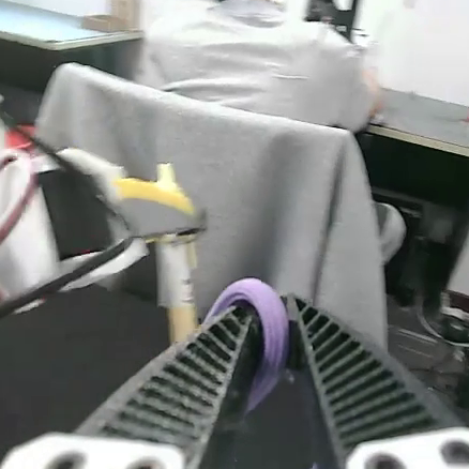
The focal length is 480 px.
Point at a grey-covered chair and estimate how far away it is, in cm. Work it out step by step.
Position in the image: (238, 190)
Endpoints: (196, 297), (241, 112)
Size in pixels = √((241 - 196)² + (297 - 112)²) = 190 px
Actual size ≈ 29.0 cm
Distance = focal length × actual size / size in pixels = 480 × 29.0 / 190 = 73.3 cm
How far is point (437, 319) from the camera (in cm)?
187.1
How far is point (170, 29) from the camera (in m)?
0.900
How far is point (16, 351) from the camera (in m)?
0.534
